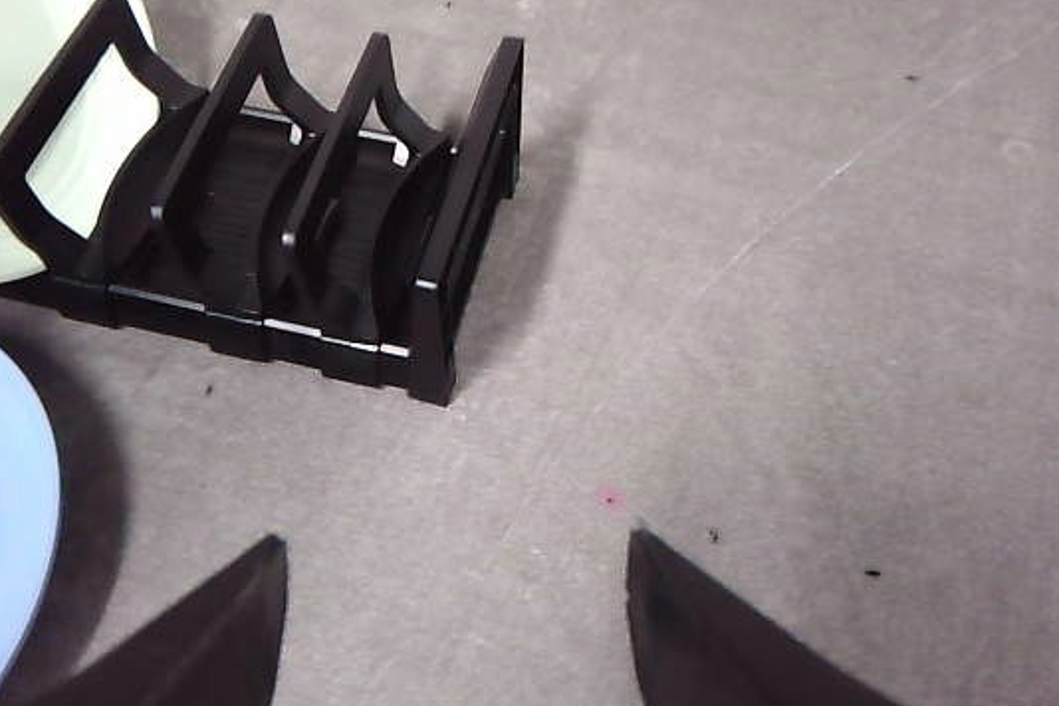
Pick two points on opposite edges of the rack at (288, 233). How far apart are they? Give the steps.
Physical size ≈ 12.3 cm
Opposite edges: (208, 343), (279, 42)
Size in pixels = sqrt((279 - 208)^2 + (343 - 42)^2) = 309 px
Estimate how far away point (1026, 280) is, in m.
0.362
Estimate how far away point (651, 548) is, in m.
0.112
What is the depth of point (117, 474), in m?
0.332
